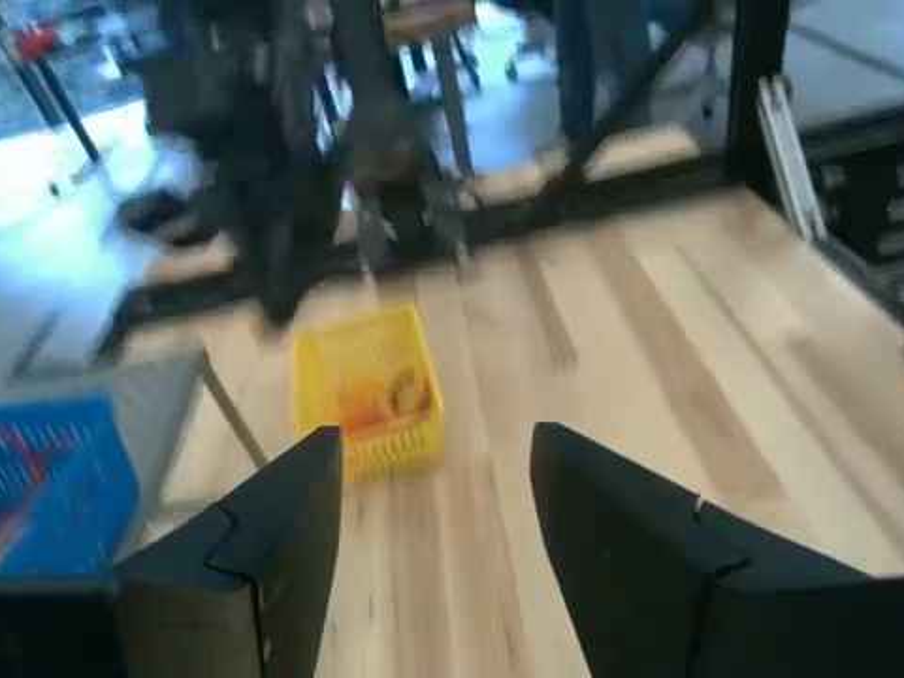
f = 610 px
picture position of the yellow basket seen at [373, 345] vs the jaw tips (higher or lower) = higher
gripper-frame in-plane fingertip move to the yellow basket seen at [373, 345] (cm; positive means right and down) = -2.4, 12.6
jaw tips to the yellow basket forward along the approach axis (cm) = 40.2
